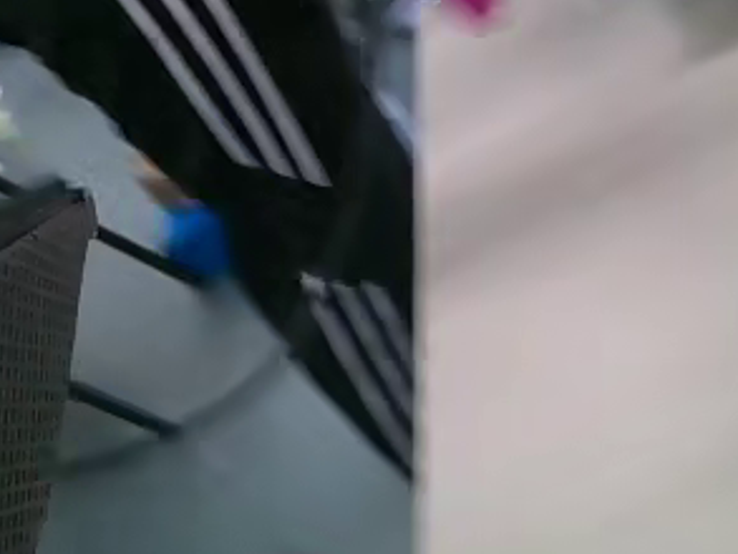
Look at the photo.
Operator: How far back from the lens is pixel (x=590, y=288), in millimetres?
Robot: Approximately 372 mm.
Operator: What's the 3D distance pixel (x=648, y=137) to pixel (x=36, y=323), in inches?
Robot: The distance is about 14.4 in.
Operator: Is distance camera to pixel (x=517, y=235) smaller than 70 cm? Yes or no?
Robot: Yes.
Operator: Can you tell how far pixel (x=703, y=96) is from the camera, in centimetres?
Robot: Its depth is about 41.4 cm.
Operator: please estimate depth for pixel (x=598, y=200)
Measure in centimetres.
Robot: Estimated at 40.6 cm.
